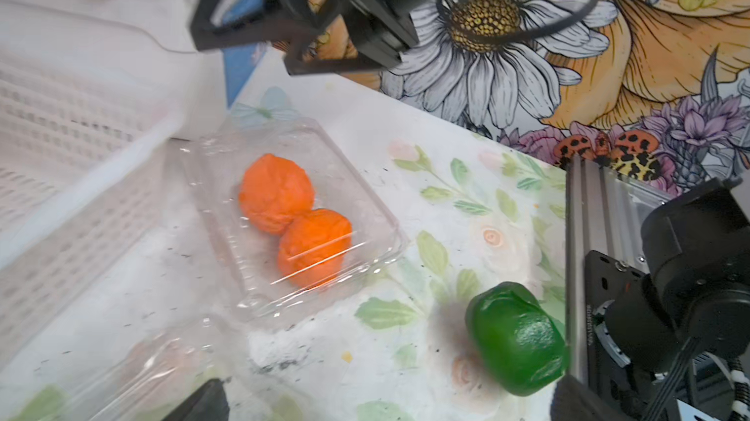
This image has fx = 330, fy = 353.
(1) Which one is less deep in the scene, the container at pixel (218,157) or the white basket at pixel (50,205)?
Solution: The white basket
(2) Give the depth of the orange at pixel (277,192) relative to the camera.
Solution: 28.0 centimeters
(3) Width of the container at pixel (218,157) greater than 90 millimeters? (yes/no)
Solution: Yes
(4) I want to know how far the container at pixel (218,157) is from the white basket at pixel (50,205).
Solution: 19.3 centimeters
